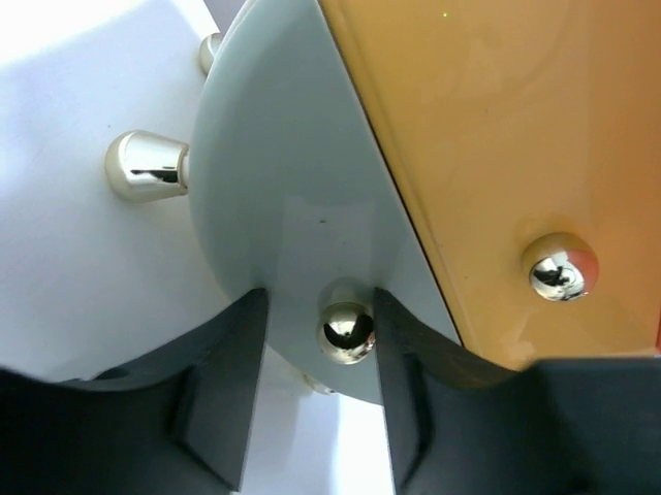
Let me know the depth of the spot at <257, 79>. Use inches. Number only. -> 4.0
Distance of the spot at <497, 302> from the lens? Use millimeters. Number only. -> 147
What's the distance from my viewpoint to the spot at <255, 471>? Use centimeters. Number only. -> 16.7
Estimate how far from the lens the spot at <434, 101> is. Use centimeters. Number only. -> 9.8
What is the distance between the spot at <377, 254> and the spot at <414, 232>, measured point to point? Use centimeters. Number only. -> 1.4
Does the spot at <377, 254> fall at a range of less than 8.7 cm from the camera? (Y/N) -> N.
